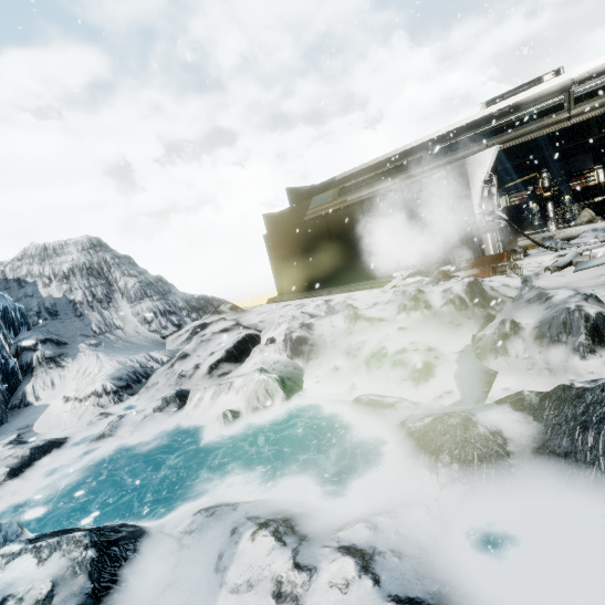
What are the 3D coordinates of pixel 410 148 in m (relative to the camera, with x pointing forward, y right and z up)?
(12.88, 4.00, 5.66)

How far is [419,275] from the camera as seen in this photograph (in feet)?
32.5

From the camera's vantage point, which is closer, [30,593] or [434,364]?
[30,593]

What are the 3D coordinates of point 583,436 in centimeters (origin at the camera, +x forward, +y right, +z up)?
(314, 252, -120)

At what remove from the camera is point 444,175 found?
9.84m

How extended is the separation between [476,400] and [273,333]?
497 centimetres

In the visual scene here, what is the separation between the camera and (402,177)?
11018 mm

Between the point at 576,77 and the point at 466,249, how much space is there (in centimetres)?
546

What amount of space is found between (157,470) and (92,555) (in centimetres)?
243

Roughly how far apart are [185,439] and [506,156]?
51.2ft

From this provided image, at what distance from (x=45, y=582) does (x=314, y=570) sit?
7.50 ft

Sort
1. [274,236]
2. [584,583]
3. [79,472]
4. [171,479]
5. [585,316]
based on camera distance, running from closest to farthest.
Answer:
[584,583]
[585,316]
[171,479]
[79,472]
[274,236]

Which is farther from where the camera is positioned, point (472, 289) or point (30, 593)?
point (472, 289)

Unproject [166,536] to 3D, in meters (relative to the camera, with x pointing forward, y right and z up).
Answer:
(3.59, -1.35, -2.34)

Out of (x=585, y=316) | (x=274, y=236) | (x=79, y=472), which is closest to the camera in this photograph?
(x=585, y=316)

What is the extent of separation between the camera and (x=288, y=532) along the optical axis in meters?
3.10

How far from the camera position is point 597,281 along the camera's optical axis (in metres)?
6.06

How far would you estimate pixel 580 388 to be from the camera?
11.4 ft

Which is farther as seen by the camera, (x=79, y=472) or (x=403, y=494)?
(x=79, y=472)

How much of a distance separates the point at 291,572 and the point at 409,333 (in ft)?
14.8

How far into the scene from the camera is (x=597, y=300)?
4.63m

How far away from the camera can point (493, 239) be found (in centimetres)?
931

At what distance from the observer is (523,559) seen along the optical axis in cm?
269
